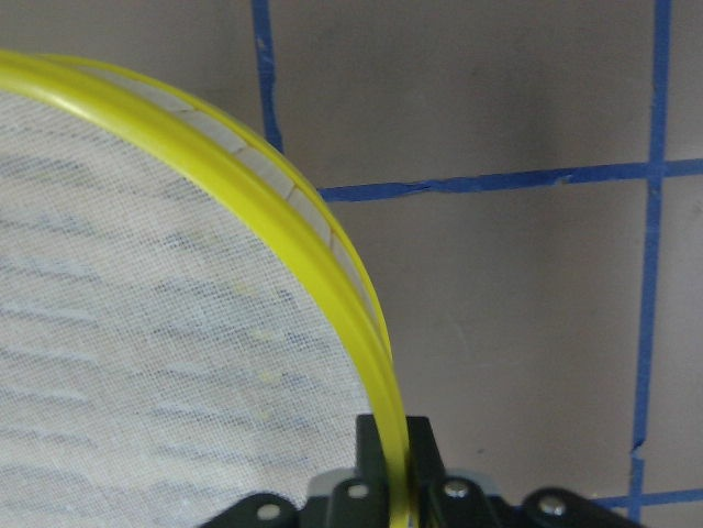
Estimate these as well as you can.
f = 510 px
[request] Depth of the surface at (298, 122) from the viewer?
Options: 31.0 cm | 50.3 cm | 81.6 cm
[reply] 31.0 cm
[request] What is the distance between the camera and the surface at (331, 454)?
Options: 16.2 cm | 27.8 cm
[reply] 16.2 cm
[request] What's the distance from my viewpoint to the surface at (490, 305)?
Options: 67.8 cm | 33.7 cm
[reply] 33.7 cm
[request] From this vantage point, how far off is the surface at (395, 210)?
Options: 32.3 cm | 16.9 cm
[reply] 32.3 cm
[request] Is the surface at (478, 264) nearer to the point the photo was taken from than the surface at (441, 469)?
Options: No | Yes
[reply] No
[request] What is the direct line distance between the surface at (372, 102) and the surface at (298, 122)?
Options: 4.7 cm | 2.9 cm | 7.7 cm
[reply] 4.7 cm
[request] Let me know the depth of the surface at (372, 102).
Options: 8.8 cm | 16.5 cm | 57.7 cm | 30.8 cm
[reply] 30.8 cm
